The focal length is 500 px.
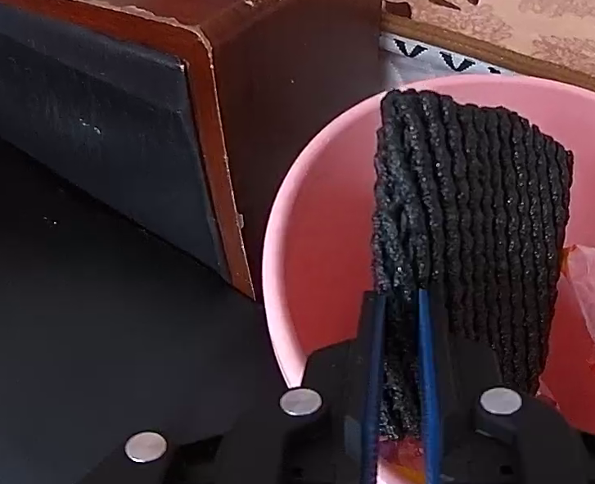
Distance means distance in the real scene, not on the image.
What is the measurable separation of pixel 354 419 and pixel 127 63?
0.713 feet

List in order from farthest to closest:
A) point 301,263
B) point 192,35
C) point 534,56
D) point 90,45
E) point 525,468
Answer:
point 534,56 → point 90,45 → point 192,35 → point 301,263 → point 525,468

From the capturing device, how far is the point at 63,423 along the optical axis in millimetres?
286

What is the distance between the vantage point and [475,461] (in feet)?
0.228

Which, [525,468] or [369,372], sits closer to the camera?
[525,468]

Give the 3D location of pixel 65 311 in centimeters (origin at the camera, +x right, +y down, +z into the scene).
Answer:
(-17.0, 5.4, 33.8)

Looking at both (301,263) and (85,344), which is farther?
(85,344)

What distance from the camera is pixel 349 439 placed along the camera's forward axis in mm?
79

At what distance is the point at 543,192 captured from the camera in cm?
13.7

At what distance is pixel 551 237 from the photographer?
0.455 ft

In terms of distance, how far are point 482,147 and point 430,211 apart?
2.4cm

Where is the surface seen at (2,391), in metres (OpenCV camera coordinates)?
(-0.206, 0.106, 0.292)

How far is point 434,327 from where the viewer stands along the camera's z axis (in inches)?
4.03

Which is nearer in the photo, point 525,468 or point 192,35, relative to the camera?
point 525,468

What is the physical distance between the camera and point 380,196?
125mm

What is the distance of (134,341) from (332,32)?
236 millimetres

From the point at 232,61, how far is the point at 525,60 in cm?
22.5

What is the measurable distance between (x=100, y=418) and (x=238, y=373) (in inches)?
3.82

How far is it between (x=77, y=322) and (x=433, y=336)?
301 millimetres

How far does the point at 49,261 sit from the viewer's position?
366 mm

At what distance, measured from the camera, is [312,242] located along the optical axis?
0.192m

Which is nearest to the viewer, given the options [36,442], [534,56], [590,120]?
[590,120]

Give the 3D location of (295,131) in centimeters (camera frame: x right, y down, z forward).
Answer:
(-0.2, -6.5, 29.3)
